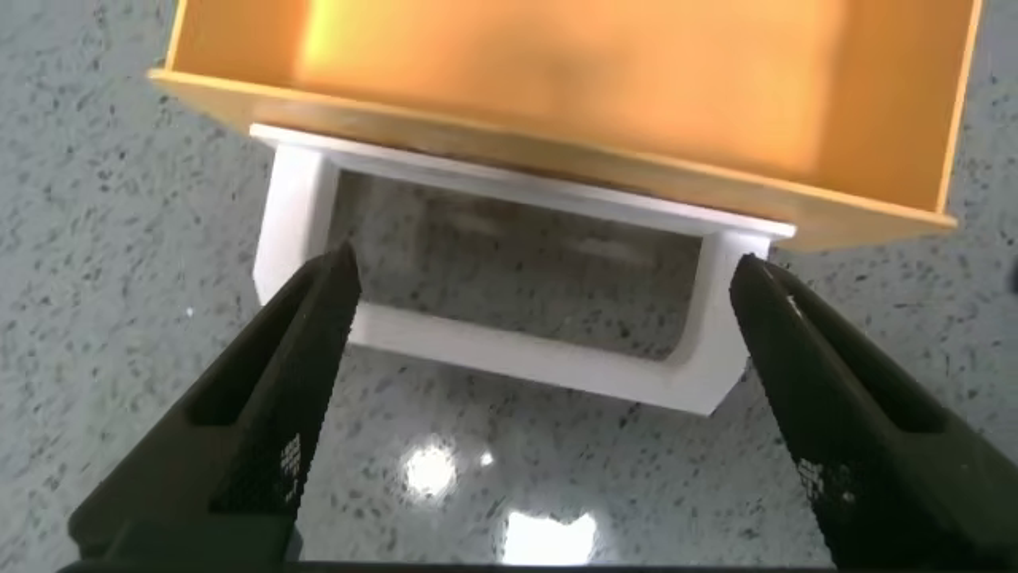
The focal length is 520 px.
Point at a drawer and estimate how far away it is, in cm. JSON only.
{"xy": [754, 109], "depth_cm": 16.6}
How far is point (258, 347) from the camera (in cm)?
9.2
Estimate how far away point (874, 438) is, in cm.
7.4
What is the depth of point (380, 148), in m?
0.140
